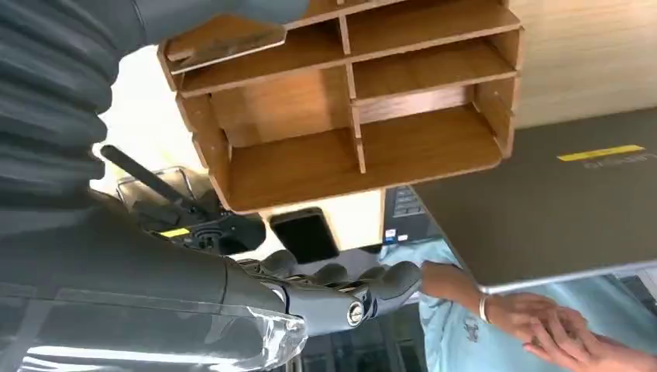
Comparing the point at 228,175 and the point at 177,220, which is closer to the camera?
the point at 228,175

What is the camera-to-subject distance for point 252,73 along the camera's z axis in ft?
0.648

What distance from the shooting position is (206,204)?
38.5 centimetres

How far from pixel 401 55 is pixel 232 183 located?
0.506 ft

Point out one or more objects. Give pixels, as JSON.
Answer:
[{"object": "box", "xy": [434, 148]}]

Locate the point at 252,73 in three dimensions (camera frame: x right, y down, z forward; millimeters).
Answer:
(-45, -68, 198)

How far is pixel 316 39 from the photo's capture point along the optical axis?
20.9 centimetres

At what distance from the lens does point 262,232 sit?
0.480 m

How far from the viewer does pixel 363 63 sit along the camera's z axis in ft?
0.760

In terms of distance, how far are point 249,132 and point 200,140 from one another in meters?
0.061

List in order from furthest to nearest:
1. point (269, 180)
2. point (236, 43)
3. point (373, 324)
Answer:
point (373, 324), point (269, 180), point (236, 43)

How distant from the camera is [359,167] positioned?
9.69 inches

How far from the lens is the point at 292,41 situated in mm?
211

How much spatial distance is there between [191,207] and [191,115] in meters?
0.176

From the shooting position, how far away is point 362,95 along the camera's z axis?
212 millimetres

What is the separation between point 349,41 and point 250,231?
0.308 m

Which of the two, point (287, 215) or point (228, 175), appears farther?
point (287, 215)

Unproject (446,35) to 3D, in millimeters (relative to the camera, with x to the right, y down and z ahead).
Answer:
(68, -89, 193)
